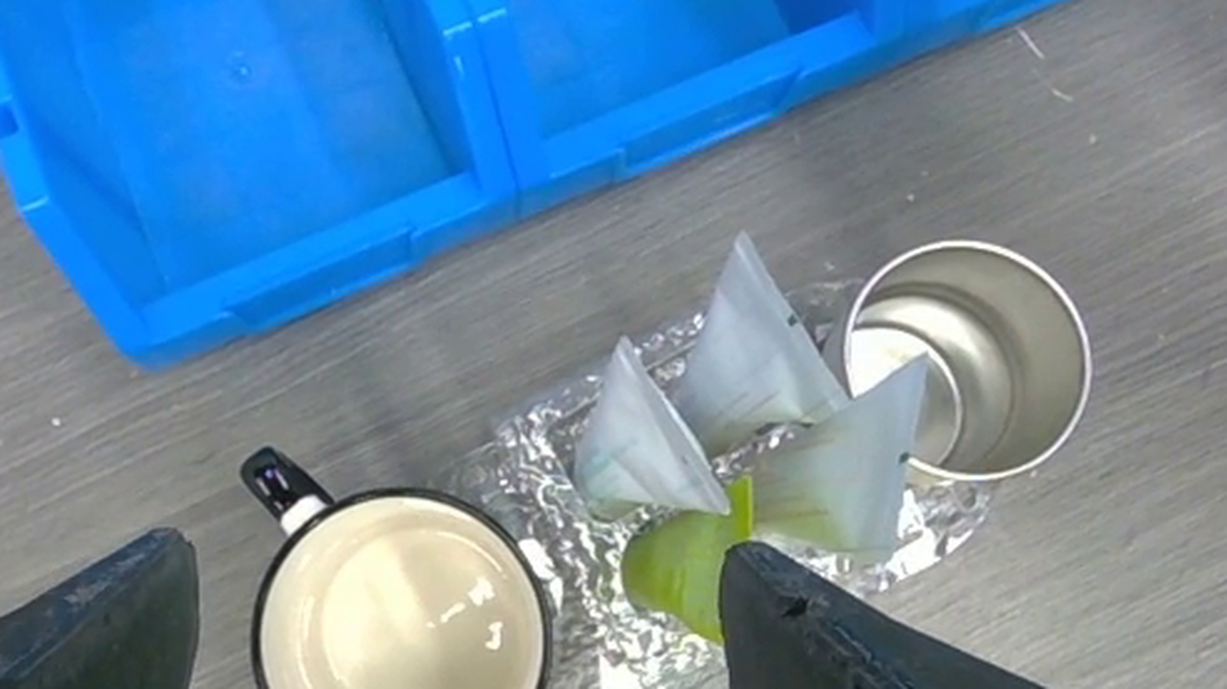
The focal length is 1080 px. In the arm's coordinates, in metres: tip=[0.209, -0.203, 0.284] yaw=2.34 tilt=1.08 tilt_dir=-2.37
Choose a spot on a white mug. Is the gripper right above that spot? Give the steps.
White mug: at (404, 623)
Going straight down, the gripper lands at: (473, 613)
Offset right in the picture ~ -0.020 m
Offset up in the picture ~ -0.002 m
Picture right, in the arm's axes = (cos(yaw), sin(yaw)) = (cos(2.34), sin(2.34)) = (-0.696, 0.718)
Picture up, in the arm's axes = (-sin(yaw), cos(yaw)) = (-0.718, -0.696)
Move = offset right * picture right + offset up * picture up = -0.020 * (-0.696, 0.718) + (-0.002) * (-0.718, -0.696) = (0.015, -0.013) m
Target = tip + move = (0.209, -0.203) + (0.015, -0.013) = (0.224, -0.216) m
Distance to move = sqrt(0.015**2 + (-0.013)**2) = 0.01985 m
Lined up (within 0.02 m)? 0.01985 < 0.02, so yes
